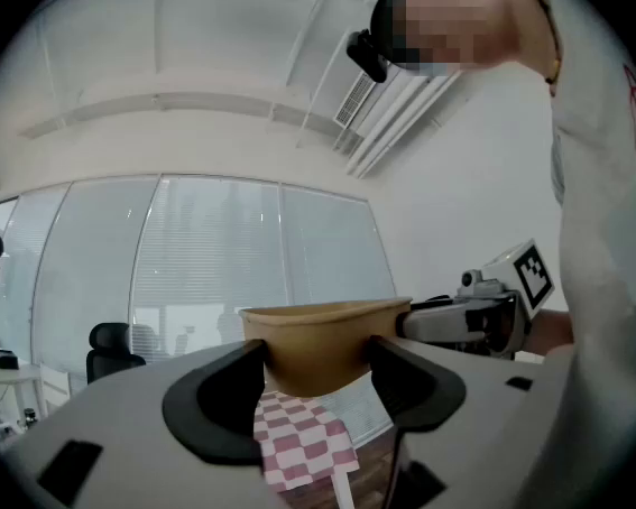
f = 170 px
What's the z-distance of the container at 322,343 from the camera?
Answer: 0.08 metres
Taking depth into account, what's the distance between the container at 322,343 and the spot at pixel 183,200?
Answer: 1.52 metres
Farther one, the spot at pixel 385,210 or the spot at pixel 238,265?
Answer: the spot at pixel 385,210
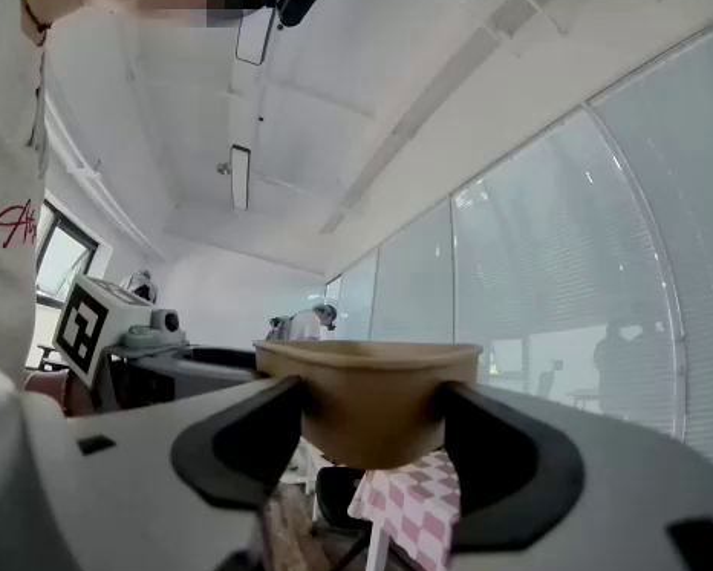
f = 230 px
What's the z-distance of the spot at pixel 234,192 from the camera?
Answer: 2.49 metres
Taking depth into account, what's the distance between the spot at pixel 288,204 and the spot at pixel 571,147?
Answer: 3.63 metres
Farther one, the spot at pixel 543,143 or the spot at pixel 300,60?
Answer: the spot at pixel 300,60
